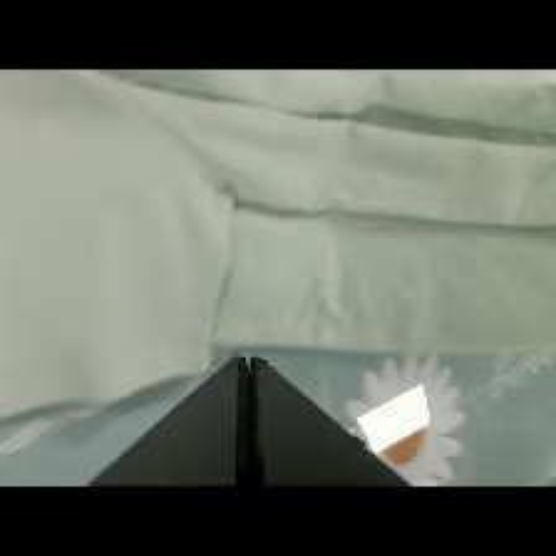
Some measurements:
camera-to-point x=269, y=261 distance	13.3 inches
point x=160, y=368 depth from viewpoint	12.0 inches
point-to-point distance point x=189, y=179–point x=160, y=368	3.9 inches
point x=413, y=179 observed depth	15.5 inches
